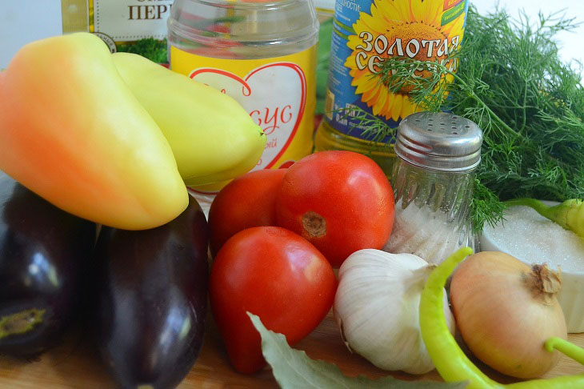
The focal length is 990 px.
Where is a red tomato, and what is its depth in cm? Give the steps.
Pixel: (268, 290)
Opposite edges: (228, 353), (302, 238)
Apparent size = sqrt((302 - 228)**2 + (353 - 238)**2) = 137 px
True size ~ 6.4 cm
Depth = focal length * true size / apparent size = 990 * 6.4 / 137 = 46.2 cm
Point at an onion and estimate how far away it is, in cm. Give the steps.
Pixel: (508, 312)
Opposite edges: (473, 256), (545, 371)
Apparent size = sqrt((545 - 473)**2 + (371 - 256)**2) = 136 px
True size ~ 6.3 cm
Depth = focal length * true size / apparent size = 990 * 6.3 / 136 = 45.9 cm
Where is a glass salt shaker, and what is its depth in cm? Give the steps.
Pixel: (434, 184)
Opposite edges: (428, 261), (441, 112)
Apparent size = sqrt((441 - 428)**2 + (261 - 112)**2) = 150 px
True size ~ 7.9 cm
Depth = focal length * true size / apparent size = 990 * 7.9 / 150 = 52.1 cm
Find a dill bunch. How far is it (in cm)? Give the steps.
Pixel: (508, 108)
Opposite edges: (468, 14), (562, 199)
Apparent size = sqrt((562 - 468)**2 + (199 - 14)**2) = 208 px
True size ~ 12.0 cm
Depth = focal length * true size / apparent size = 990 * 12.0 / 208 = 57.1 cm
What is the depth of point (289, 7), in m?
0.585
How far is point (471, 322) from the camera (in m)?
0.467
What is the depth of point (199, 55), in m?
0.565
